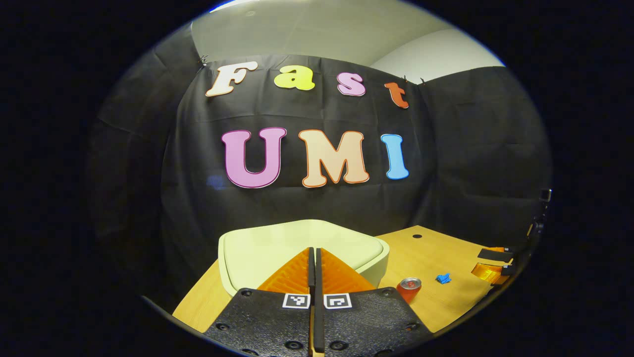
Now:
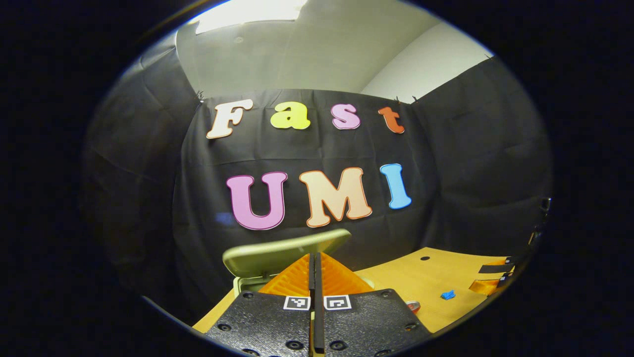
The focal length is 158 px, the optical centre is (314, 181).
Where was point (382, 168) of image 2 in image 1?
[383, 137]
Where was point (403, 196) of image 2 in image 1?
[401, 168]
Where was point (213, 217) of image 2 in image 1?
[204, 174]
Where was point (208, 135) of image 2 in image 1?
[207, 93]
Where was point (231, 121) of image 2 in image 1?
[233, 80]
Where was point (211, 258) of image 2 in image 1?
[199, 223]
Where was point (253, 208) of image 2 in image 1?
[248, 164]
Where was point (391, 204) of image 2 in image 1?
[389, 174]
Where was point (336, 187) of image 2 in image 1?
[335, 148]
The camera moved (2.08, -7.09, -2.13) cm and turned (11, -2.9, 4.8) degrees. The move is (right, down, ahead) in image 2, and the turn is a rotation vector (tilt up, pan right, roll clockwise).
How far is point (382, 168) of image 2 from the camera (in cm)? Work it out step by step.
Match in image 1: (383, 137)
Lens distortion: too large to triangulate
Estimated depth ≈ 83.5 cm
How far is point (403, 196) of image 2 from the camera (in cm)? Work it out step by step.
Match in image 1: (401, 168)
Lens distortion: too large to triangulate
Estimated depth ≈ 81.2 cm
